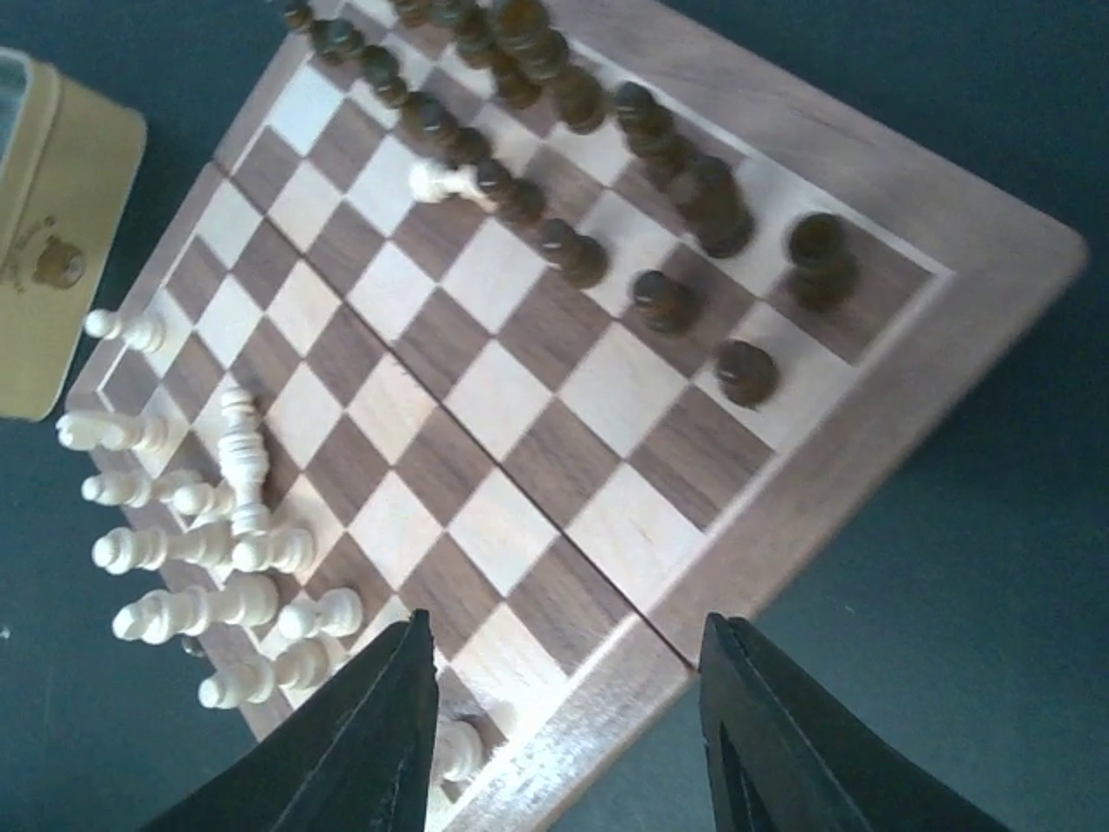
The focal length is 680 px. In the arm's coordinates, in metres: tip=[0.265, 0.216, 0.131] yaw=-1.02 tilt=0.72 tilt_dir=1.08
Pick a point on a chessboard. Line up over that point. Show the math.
Chessboard: at (517, 463)
Spot straight below the gripper: (713, 590)
Offset right in the picture ≈ -0.059 m
Offset up in the picture ≈ 0.037 m
Picture right, in the arm's axes = (cos(yaw), sin(yaw)) = (cos(-1.02), sin(-1.02)) = (0.523, -0.852)
Picture up, in the arm's axes = (-sin(yaw), cos(yaw)) = (0.852, 0.523)
Move = offset right × picture right + offset up × picture up = -0.059 × (0.523, -0.852) + 0.037 × (0.852, 0.523) = (0.001, 0.070) m
New position = tip + move = (0.265, 0.216) + (0.001, 0.070) = (0.266, 0.286) m
Distance to move = √(0.001² + 0.070²) = 0.070 m
Lined up already (within 0.02 m)? 0.070 ≥ 0.02, so no
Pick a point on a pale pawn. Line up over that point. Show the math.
Pale pawn: at (337, 616)
Spot straight below the gripper: (713, 590)
Offset right in the picture ≈ -0.123 m
Offset up in the picture ≈ -0.011 m
Picture right, in the arm's axes = (cos(yaw), sin(yaw)) = (cos(-1.02), sin(-1.02)) = (0.523, -0.852)
Picture up, in the arm's axes = (-sin(yaw), cos(yaw)) = (0.852, 0.523)
Move = offset right × picture right + offset up × picture up = -0.123 × (0.523, -0.852) + (-0.011) × (0.852, 0.523) = (-0.074, 0.099) m
New position = tip + move = (0.265, 0.216) + (-0.074, 0.099) = (0.191, 0.315) m
Distance to move = √((-0.074)² + 0.099²) = 0.124 m
Lined up already (within 0.02 m)? 0.124 ≥ 0.02, so no
